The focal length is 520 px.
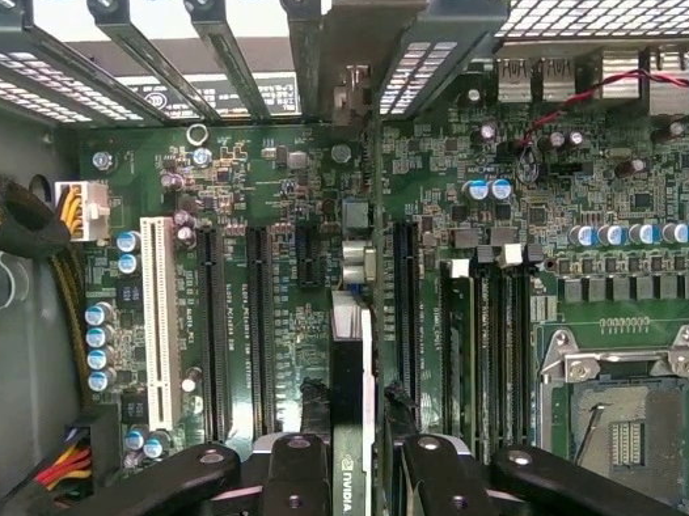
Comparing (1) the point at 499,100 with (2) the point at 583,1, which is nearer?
(2) the point at 583,1

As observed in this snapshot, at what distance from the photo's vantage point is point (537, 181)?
22.1 centimetres

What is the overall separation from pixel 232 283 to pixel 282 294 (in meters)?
0.021

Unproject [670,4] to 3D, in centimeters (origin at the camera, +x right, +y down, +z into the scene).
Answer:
(9.8, -7.7, 15.5)

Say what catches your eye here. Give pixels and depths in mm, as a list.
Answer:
- motherboard (241, 184): 215 mm

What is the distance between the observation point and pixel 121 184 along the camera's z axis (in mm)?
212

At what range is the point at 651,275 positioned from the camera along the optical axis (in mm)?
224

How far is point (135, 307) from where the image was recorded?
21.4cm

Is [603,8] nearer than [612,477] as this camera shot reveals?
Yes

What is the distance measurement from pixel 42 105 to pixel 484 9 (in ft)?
0.475

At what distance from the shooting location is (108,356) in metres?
0.212

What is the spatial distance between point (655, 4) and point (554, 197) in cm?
8.4

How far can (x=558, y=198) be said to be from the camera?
22.2 cm

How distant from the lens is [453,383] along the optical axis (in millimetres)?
224

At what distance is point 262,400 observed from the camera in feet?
0.723

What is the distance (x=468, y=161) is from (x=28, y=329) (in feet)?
0.606

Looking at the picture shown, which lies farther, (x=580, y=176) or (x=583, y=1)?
(x=580, y=176)

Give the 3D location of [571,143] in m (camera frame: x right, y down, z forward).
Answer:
(0.092, -0.047, 0.209)
